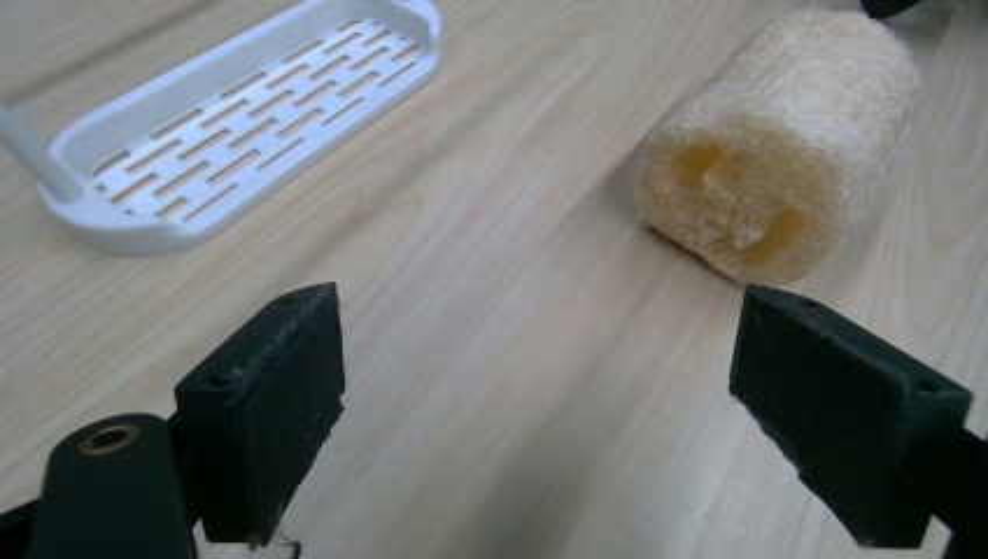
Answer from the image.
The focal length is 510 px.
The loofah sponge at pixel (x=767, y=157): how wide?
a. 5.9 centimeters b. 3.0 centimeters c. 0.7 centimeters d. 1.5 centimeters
a. 5.9 centimeters
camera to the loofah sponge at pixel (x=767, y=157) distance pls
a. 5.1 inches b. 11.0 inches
a. 5.1 inches
